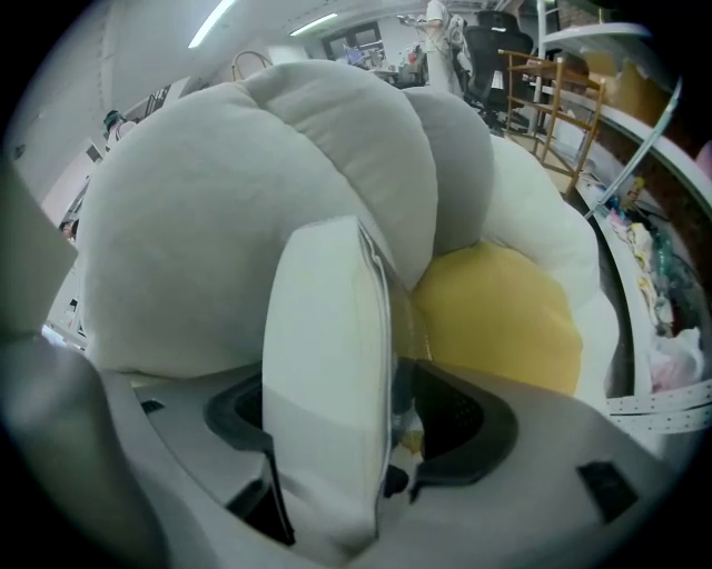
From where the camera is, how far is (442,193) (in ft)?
0.775

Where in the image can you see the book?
[329, 367]

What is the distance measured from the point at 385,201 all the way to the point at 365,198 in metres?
0.027

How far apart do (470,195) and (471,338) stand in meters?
0.250

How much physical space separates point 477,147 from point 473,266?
22.4 cm

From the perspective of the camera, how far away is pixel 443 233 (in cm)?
27.9

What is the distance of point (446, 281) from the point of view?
0.917 feet

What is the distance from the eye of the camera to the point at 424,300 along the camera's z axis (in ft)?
0.914

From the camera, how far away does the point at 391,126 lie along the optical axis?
0.134 metres

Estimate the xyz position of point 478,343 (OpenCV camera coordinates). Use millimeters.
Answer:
(193, 101, 226)

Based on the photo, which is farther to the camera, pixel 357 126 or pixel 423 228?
pixel 423 228

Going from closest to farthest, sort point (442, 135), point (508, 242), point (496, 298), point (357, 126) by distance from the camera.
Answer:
point (357, 126) < point (442, 135) < point (496, 298) < point (508, 242)

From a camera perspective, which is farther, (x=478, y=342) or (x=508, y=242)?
(x=508, y=242)

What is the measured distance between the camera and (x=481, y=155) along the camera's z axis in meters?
0.225

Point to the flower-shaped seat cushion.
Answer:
[200,222]

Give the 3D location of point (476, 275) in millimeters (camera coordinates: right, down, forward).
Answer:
(216, -10, 270)

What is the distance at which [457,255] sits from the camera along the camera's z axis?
0.303m

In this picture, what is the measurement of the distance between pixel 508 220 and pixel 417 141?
0.875ft

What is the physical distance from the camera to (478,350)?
222 millimetres
